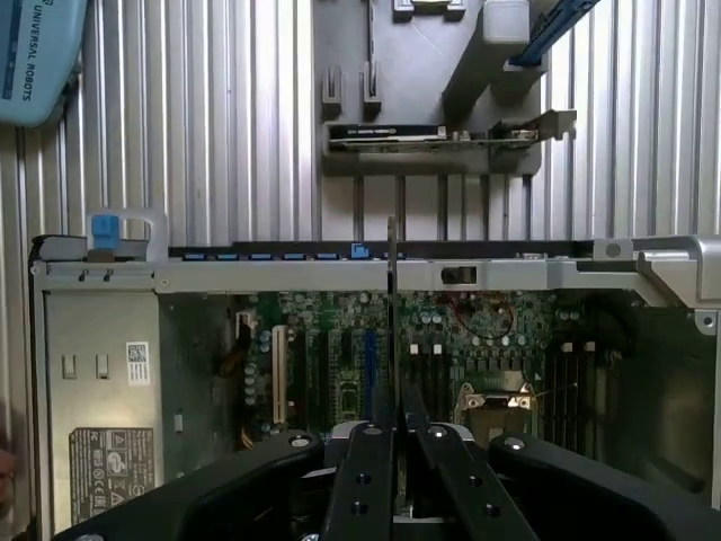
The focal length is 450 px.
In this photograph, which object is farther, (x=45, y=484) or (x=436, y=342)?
(x=436, y=342)

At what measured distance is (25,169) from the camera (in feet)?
1.36

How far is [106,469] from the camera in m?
0.26

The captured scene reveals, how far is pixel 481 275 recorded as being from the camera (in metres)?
0.25

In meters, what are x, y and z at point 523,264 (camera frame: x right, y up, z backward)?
(0.093, 0.006, -0.252)

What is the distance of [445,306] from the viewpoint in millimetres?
405

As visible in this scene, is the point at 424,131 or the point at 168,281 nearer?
the point at 168,281

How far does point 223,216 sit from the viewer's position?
418 mm

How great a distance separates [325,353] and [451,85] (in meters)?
0.26

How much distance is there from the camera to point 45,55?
37.5 cm

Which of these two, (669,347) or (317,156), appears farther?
(317,156)

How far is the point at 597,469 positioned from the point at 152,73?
46.4cm

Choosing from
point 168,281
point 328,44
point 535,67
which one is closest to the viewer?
point 168,281

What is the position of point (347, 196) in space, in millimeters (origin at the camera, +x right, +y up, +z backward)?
(-11, 75, -419)

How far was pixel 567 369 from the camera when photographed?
0.40m

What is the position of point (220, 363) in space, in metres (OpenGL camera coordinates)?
(-0.116, -0.073, -0.369)

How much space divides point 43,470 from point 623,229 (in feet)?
1.63

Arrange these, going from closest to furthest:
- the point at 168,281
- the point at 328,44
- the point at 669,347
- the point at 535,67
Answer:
the point at 168,281 < the point at 669,347 < the point at 535,67 < the point at 328,44

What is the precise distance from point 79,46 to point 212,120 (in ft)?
0.40

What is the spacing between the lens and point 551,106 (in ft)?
1.37

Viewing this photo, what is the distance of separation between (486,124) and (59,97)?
383 mm

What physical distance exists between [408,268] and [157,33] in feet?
1.15

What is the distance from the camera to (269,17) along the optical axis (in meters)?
0.41
